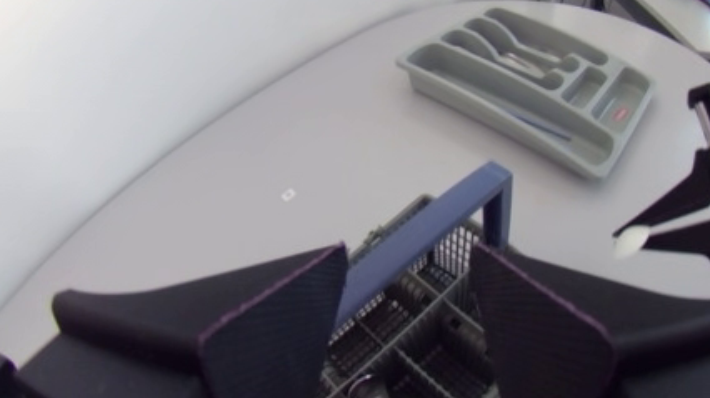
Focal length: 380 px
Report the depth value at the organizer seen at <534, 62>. 574 millimeters
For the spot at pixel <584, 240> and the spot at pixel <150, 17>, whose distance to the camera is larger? The spot at pixel <150, 17>
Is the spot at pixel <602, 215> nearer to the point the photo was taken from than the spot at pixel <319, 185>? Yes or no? Yes
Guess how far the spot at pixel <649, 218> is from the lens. 178 millimeters
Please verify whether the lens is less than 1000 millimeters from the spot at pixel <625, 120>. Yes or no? Yes
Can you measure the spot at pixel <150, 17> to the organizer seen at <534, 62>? 652 millimeters
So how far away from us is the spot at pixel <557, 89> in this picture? 505 millimeters
